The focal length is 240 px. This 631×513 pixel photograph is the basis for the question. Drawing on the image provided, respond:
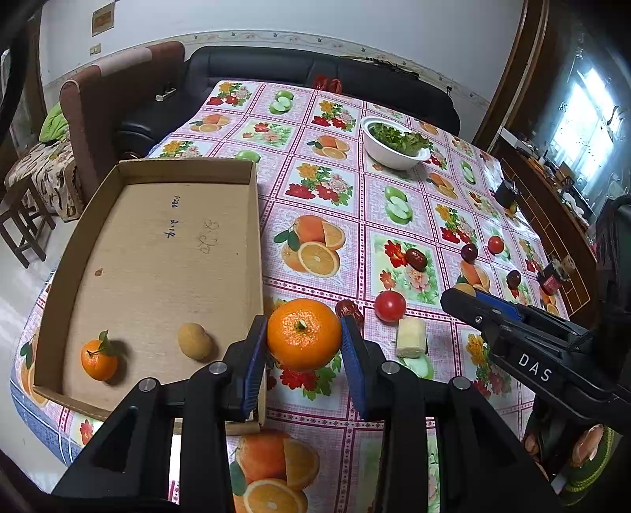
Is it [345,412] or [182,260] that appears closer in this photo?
[345,412]

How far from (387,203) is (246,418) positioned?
35.0cm

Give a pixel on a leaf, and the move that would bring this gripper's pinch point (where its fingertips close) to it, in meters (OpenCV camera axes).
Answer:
(105, 345), offset (-0.152, 0.032, 0.002)

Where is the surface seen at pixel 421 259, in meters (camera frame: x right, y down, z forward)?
(0.143, 0.001, 0.271)

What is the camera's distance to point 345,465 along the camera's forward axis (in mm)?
139

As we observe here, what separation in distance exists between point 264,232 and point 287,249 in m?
0.035

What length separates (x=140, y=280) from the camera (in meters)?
0.199

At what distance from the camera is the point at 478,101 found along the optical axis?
1175 mm

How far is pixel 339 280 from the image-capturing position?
254 mm

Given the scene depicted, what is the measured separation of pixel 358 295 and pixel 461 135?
1799 mm

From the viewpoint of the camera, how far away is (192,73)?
1089 millimetres

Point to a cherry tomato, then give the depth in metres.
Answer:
(389,306), 0.216 metres

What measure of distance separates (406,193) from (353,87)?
3.905 ft

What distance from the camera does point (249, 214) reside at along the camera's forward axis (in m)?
0.272

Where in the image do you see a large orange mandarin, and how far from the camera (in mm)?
(304,334), 99 mm

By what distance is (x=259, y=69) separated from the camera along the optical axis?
3.652 ft

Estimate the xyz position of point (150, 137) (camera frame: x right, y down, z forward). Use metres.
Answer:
(-0.772, -0.610, 0.931)

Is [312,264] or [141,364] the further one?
[312,264]

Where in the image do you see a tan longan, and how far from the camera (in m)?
(194, 340), 0.162 m

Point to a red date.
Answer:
(349,310)

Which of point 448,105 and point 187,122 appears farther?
point 448,105

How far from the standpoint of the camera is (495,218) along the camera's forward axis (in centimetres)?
40.7
